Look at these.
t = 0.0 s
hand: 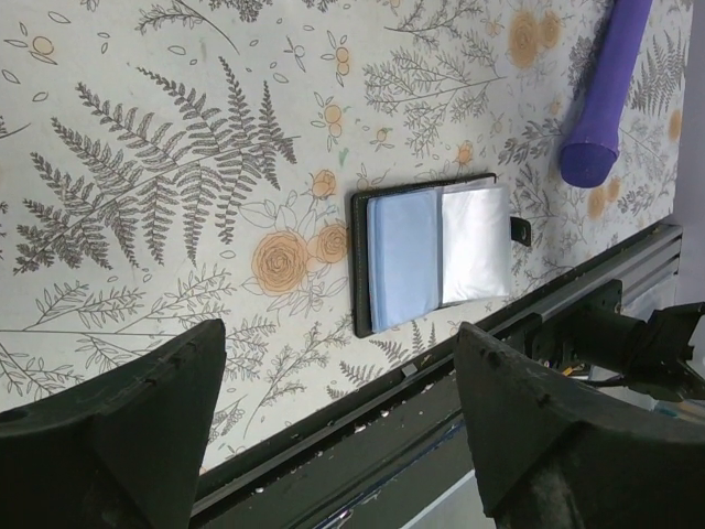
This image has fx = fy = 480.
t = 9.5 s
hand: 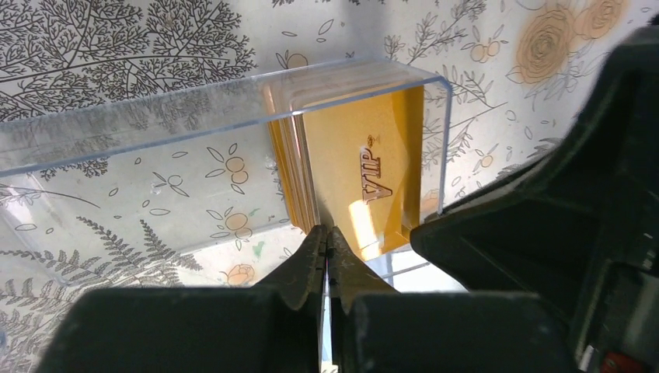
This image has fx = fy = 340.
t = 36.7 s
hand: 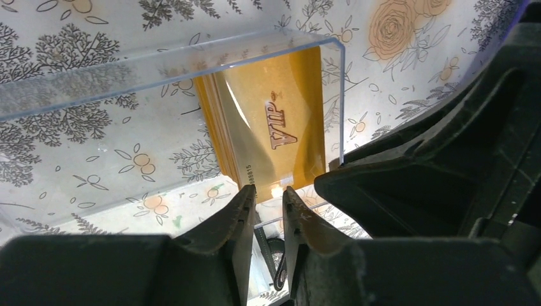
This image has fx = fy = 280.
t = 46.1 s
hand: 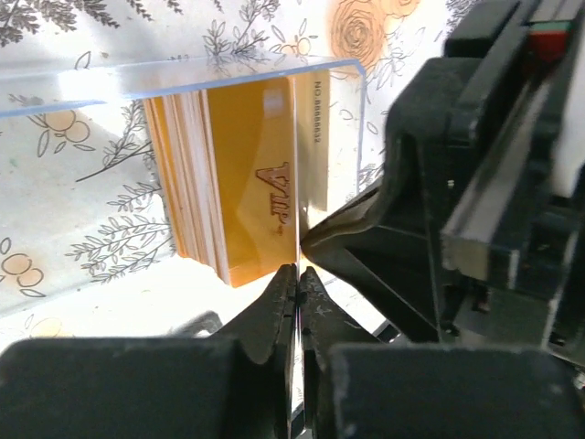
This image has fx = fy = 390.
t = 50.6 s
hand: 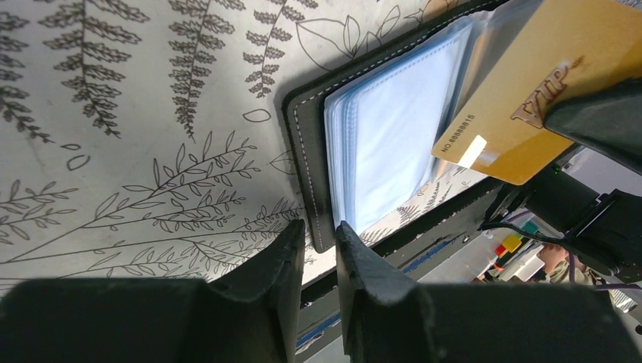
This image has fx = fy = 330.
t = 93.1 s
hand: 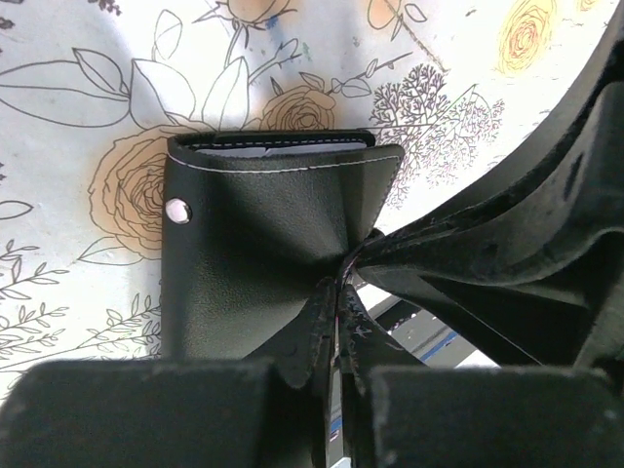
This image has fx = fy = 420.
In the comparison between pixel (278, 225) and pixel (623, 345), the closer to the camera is pixel (623, 345).
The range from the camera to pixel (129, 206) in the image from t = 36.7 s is 8 inches.
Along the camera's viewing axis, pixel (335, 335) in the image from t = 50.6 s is 12 inches out.
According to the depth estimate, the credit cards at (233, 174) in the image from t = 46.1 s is 6 inches from the camera.
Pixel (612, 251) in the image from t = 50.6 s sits 13 inches from the camera.
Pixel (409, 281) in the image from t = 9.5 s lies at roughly 11 inches from the camera.
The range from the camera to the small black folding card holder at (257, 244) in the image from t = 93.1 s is 5 inches.
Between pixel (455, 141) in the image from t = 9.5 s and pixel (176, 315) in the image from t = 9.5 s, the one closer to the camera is pixel (176, 315) in the image from t = 9.5 s.
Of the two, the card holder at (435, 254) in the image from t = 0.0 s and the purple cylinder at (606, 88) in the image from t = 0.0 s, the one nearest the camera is the card holder.
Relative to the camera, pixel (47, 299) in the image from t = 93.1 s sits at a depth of 5 inches.
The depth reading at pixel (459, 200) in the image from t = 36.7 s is 4 inches.
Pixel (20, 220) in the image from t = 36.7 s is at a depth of 7 inches.
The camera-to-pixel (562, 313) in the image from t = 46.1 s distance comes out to 3 inches.
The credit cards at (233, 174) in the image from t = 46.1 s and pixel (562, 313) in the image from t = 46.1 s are 4 inches apart.
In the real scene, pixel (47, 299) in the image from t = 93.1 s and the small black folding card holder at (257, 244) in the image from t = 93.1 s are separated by 2 inches, point to point.
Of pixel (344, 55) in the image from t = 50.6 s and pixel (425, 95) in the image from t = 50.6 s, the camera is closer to pixel (344, 55) in the image from t = 50.6 s.
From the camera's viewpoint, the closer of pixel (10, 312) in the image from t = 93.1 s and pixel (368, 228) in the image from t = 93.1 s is pixel (10, 312) in the image from t = 93.1 s.
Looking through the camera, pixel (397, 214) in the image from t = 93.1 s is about 7 inches away.
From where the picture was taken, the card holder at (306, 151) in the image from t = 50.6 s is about 4 inches away.
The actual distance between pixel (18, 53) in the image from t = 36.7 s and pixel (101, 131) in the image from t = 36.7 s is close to 2 inches.
